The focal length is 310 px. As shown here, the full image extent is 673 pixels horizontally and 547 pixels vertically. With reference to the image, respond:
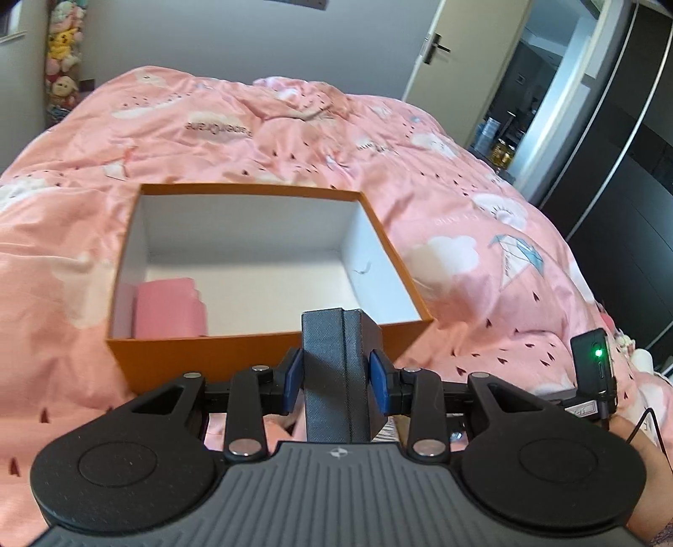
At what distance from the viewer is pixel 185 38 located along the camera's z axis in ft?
4.412

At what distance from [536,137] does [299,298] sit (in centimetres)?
351.9

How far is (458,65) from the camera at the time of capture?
6.081 ft

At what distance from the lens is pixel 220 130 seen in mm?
657

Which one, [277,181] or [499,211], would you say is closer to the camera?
[277,181]

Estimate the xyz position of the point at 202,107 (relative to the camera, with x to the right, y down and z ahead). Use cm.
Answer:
(-34.6, -44.2, 65.6)

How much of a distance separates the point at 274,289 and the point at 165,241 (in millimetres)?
166

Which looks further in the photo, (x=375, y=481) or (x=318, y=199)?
(x=318, y=199)

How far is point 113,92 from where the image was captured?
0.689 metres

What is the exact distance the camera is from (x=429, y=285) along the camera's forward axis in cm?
48.0

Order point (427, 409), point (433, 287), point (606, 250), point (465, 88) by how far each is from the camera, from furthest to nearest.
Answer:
point (465, 88), point (606, 250), point (433, 287), point (427, 409)

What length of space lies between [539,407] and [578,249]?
2164 mm

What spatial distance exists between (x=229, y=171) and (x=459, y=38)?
2261mm

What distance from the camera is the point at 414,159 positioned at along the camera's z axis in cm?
91.3

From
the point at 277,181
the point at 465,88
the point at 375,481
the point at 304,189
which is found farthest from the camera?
the point at 465,88

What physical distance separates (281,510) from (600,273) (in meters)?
2.136

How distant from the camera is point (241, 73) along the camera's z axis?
166.3 cm

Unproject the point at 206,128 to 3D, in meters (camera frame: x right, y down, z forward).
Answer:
(-0.315, -0.363, 0.637)

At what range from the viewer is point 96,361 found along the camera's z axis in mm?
227

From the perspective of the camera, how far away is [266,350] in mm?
254

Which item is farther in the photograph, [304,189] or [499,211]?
[499,211]

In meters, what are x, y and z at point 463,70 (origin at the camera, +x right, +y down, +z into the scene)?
(0.966, -1.643, 1.895)

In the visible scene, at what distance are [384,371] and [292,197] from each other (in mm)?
334
